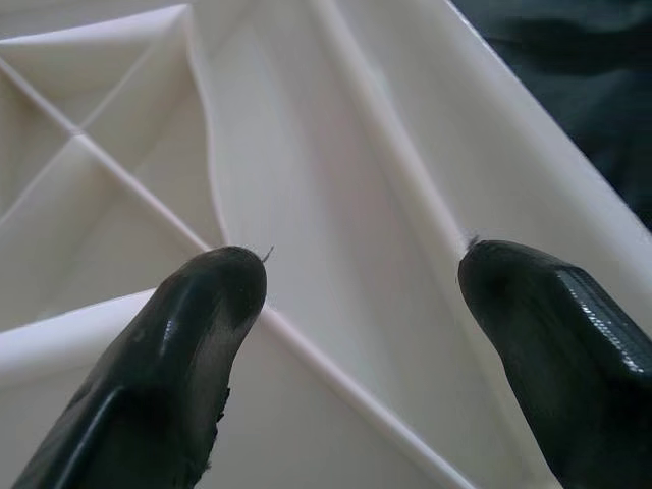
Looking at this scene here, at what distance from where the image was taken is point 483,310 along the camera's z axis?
3.52 inches

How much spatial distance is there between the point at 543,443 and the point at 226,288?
61 millimetres

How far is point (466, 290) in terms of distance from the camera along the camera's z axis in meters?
0.096

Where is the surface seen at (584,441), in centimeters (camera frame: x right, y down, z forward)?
(3.8, 3.0, 6.2)

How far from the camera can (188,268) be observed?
0.263ft

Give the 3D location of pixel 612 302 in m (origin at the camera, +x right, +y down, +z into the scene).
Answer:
(0.045, 0.009, 0.065)

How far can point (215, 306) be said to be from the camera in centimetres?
7.1

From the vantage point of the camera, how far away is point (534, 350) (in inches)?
2.92

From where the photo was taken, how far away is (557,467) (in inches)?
2.63

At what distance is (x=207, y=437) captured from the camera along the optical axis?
2.70 inches

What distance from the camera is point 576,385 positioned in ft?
0.208

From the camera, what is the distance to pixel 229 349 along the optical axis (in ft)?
0.270

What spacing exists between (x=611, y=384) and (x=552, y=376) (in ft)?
0.041

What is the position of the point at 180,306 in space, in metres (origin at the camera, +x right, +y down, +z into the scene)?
(-0.024, 0.010, 0.067)
